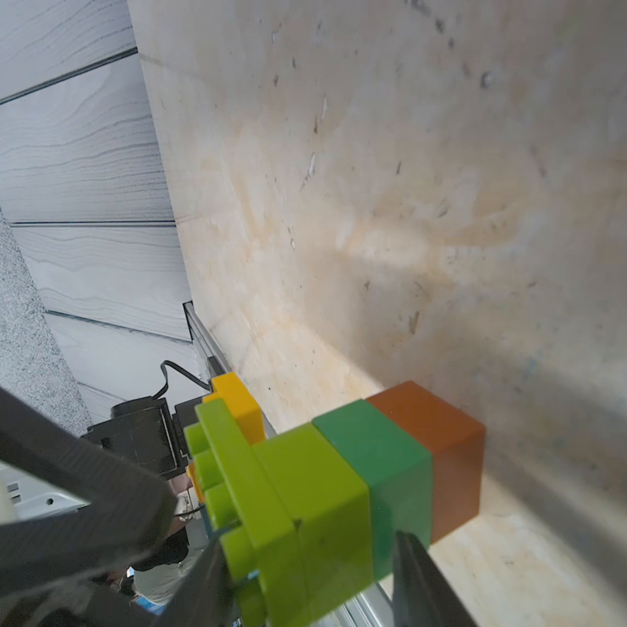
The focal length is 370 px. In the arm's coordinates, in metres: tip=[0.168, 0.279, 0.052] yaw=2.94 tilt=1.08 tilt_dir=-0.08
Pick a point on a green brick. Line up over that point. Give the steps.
Green brick: at (322, 491)
Spot straight below the gripper: (450, 469)
Offset right in the picture ≈ 0.003 m
Offset up in the picture ≈ 0.024 m (measured parallel to the ground, though from here the point appears below the landing spot)
Picture right, in the arm's axes = (cos(yaw), sin(yaw)) = (cos(2.94), sin(2.94)) = (-0.980, 0.200)
Picture up, in the arm's axes = (-sin(yaw), cos(yaw)) = (-0.200, -0.980)
Move = offset right × picture right + offset up × picture up = 0.003 × (-0.980, 0.200) + 0.024 × (-0.200, -0.980) = (-0.008, -0.023) m
Target = tip + move = (0.168, 0.279) + (-0.008, -0.023) = (0.160, 0.256) m
Length of the move = √((-0.008)² + (-0.023)²) = 0.024 m
Already lined up (within 0.02 m)? 0.024 ≥ 0.02, so no
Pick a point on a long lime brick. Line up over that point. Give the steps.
Long lime brick: at (260, 546)
Spot straight below the gripper: (450, 469)
Offset right in the picture ≈ 0.008 m (measured parallel to the ground, though from here the point appears left of the landing spot)
Offset up in the picture ≈ 0.025 m (measured parallel to the ground, though from here the point appears below the landing spot)
Picture right, in the arm's axes = (cos(yaw), sin(yaw)) = (cos(2.94), sin(2.94)) = (-0.980, 0.200)
Picture up, in the arm's axes = (-sin(yaw), cos(yaw)) = (-0.200, -0.980)
Move = offset right × picture right + offset up × picture up = 0.008 × (-0.980, 0.200) + 0.025 × (-0.200, -0.980) = (-0.013, -0.023) m
Target = tip + move = (0.168, 0.279) + (-0.013, -0.023) = (0.155, 0.256) m
Length of the move = √((-0.013)² + (-0.023)²) = 0.026 m
Already lined up (within 0.02 m)? 0.026 ≥ 0.02, so no
